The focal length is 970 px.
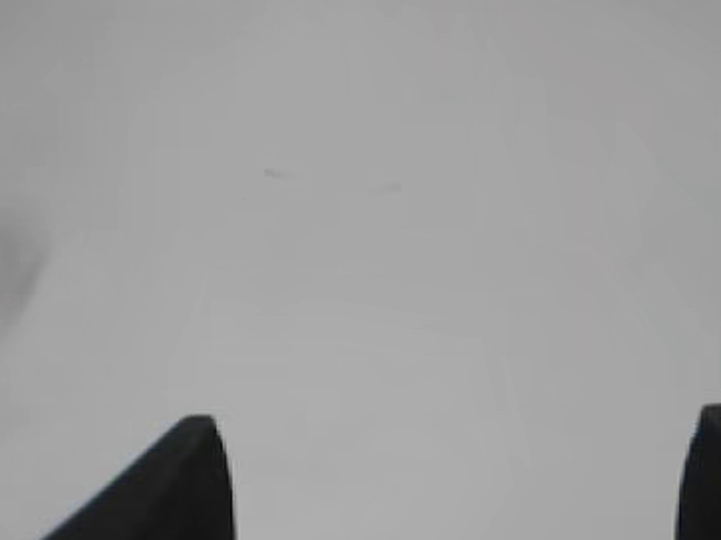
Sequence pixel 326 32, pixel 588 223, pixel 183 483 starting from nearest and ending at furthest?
pixel 183 483 → pixel 588 223 → pixel 326 32

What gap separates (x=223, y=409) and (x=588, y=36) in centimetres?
27.7

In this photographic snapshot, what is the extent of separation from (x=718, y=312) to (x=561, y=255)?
71 mm

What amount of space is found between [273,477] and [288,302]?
8.3 cm

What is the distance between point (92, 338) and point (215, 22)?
8.36 inches

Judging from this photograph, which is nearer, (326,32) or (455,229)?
(455,229)

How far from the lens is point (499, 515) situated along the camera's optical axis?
0.348m

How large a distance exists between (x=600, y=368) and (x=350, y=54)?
0.232 metres

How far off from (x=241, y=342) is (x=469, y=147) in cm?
14.7

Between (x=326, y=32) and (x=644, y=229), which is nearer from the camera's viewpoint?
(x=644, y=229)

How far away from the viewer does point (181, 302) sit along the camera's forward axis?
43.0 cm

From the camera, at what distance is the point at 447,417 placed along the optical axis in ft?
1.236

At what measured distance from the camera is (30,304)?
1.441 feet

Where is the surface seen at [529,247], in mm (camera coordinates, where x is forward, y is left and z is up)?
(426, -75, 10)

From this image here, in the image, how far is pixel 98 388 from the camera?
16.00 inches

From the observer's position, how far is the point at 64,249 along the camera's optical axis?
18.01 inches

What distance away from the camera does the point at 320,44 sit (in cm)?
53.2

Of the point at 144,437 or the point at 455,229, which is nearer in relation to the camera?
the point at 144,437

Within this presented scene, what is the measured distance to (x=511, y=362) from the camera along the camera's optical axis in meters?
0.389

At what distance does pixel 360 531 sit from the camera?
0.352 m

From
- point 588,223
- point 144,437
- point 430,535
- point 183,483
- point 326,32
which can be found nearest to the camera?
point 183,483

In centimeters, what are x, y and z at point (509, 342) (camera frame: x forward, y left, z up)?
(39.5, -6.1, -3.0)

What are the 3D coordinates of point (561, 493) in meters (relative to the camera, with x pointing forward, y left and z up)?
(0.350, -0.073, -0.082)
